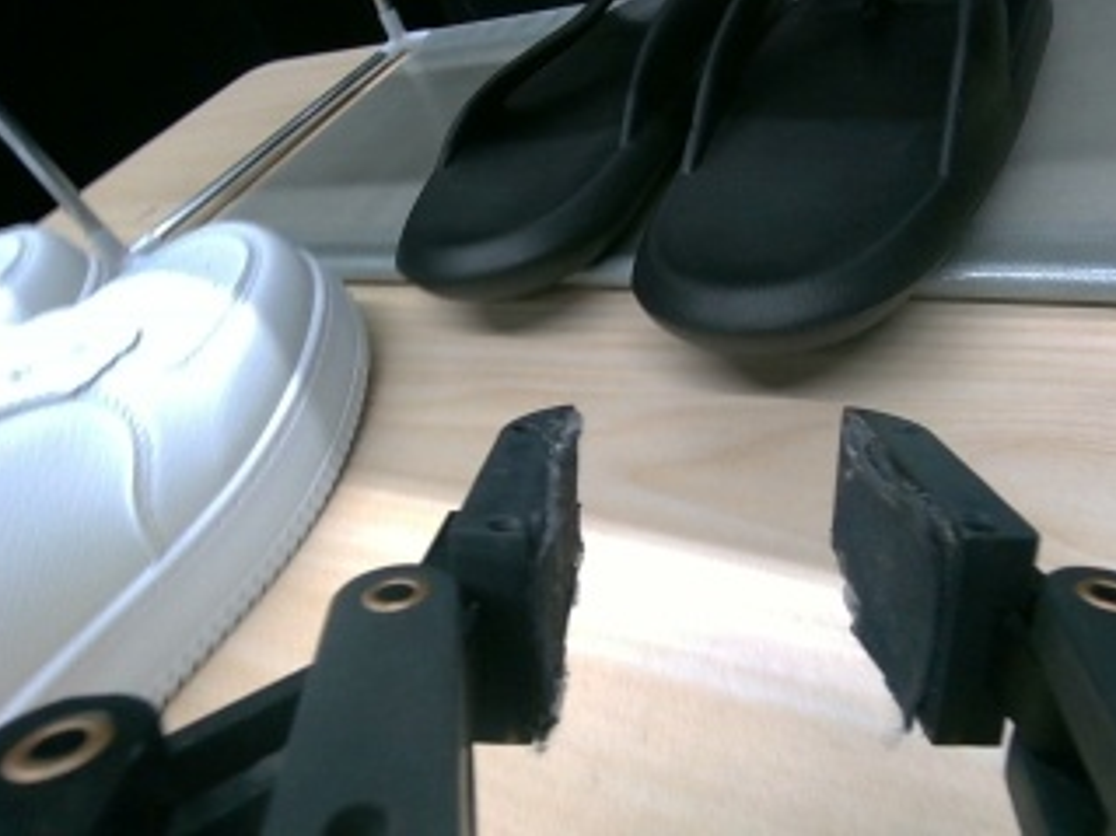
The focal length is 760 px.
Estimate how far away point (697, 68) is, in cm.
29.2
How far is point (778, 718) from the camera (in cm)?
15.7
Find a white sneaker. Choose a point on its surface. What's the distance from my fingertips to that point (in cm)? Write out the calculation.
Where the fingertips would meet: pixel (702, 460), depth ≈ 11.2 cm
White sneaker: pixel (131, 424), depth ≈ 19.7 cm
Ahead = object depth − fingertip depth = 19.7 − 11.2 = 8.5 cm
Right of the fingertips ≈ -14.2 cm
Down from the fingertips ≈ -0.4 cm
Straight-line distance = √(ahead² + right² + down²) = √(8.5² + (-14.2)² + (-0.4)²) = 16.6 cm
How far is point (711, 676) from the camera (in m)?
0.167
